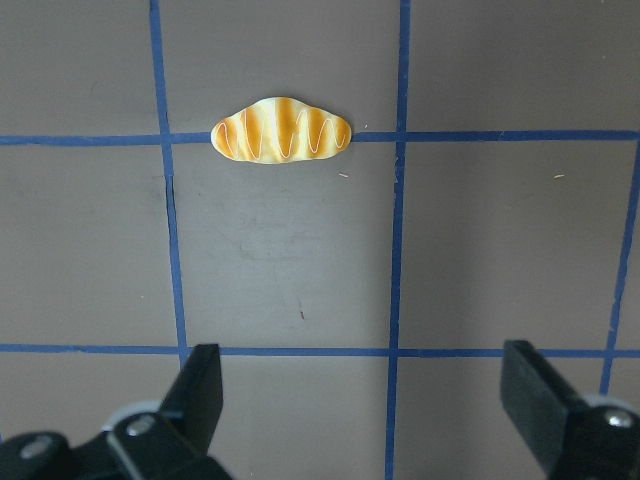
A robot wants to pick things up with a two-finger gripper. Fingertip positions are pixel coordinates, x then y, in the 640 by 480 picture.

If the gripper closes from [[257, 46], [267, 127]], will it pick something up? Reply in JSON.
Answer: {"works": false, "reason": "finger_hits_object"}

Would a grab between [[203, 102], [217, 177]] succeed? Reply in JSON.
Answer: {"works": false, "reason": "slips"}

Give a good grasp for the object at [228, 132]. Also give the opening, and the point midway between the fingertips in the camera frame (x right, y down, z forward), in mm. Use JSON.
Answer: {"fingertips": [[280, 86], [283, 171]], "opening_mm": 82, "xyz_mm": [-46, -108, 468]}

